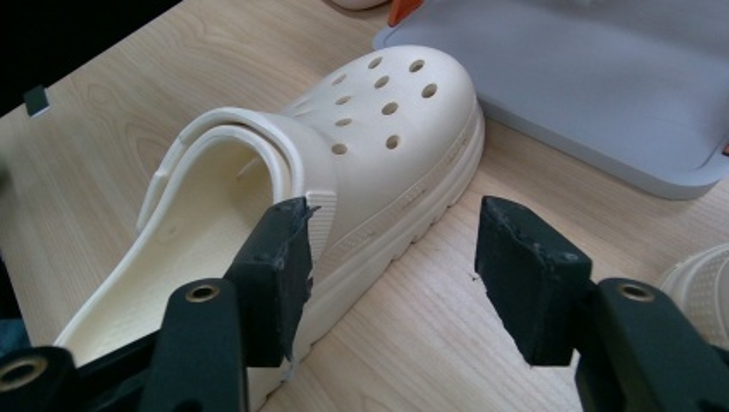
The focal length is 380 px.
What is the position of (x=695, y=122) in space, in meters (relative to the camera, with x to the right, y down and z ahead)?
(0.181, -0.045, 0.203)

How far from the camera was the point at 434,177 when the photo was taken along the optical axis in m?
0.19

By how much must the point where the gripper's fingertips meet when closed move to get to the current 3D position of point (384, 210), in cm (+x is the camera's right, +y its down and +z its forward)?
(0.1, -0.4, 5.8)

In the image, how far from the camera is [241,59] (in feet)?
1.13

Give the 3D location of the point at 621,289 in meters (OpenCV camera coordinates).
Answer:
(0.047, 0.015, 0.068)

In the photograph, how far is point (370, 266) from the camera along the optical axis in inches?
7.41

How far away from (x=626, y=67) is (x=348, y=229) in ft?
0.69

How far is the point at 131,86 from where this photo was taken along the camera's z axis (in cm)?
35.8

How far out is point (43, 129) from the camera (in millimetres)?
350

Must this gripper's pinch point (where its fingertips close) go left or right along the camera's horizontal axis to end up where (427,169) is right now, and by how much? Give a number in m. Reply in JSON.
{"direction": "right", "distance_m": 0.021}

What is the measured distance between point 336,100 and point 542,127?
0.414 ft

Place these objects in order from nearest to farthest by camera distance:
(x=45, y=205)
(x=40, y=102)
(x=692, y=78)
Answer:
(x=692, y=78)
(x=45, y=205)
(x=40, y=102)

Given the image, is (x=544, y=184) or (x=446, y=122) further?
(x=544, y=184)

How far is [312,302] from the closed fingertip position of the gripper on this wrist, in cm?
7.7

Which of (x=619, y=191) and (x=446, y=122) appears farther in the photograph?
(x=619, y=191)

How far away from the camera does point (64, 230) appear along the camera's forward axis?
0.899ft

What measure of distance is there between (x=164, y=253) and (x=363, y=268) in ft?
0.33

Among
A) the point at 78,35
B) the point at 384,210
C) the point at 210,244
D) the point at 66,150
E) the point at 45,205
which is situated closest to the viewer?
the point at 384,210

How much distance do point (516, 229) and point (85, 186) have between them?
333 mm

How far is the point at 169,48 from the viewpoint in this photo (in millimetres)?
381

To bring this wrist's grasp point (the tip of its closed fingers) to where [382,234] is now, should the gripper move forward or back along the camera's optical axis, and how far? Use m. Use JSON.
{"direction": "forward", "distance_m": 0.067}

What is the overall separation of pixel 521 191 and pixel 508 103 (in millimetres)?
63

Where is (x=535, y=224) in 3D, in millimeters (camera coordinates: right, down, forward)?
(39, 4, 85)

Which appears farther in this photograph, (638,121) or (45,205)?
(45,205)

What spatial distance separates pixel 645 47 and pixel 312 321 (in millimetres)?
269

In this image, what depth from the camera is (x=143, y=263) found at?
0.603ft

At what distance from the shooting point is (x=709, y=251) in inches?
6.63
